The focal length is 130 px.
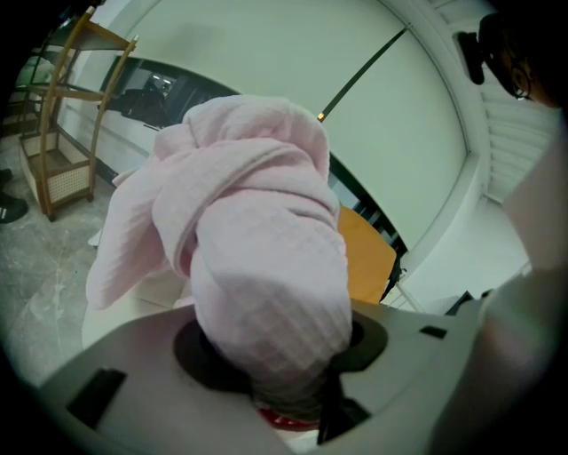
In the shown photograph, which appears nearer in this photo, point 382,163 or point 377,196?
point 382,163

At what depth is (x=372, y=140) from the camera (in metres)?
0.662

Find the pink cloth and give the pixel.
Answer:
[258, 239]

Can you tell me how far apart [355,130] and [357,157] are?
0.544ft

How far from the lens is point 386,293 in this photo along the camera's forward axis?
0.919 meters

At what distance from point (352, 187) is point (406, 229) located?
0.718 m

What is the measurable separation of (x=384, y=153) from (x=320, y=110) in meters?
0.510

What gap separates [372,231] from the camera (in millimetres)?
357

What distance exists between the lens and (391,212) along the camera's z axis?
0.935m

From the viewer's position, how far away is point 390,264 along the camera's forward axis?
1.214 feet

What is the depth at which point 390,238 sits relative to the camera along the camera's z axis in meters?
1.444

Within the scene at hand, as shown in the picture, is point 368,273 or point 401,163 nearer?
point 368,273

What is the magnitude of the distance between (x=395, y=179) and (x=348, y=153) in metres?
0.470

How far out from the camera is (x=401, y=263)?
4.066ft

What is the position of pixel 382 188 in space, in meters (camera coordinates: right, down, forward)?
(0.715, -0.280, 0.825)

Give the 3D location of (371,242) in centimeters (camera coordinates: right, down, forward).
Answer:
(24.9, 4.3, 34.4)

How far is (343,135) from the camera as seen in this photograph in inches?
25.23
